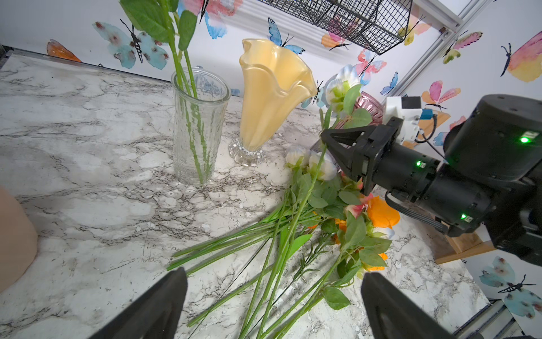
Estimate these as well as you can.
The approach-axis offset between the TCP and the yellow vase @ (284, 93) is 0.27 m.
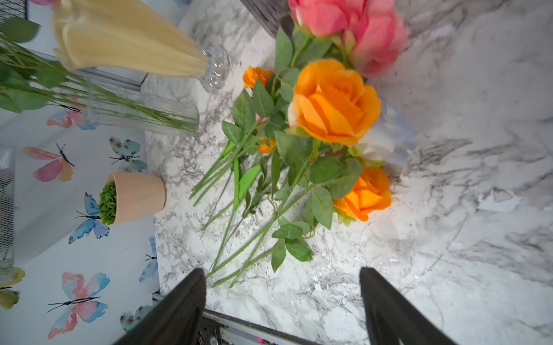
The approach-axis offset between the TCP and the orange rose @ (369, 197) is 0.10 m.
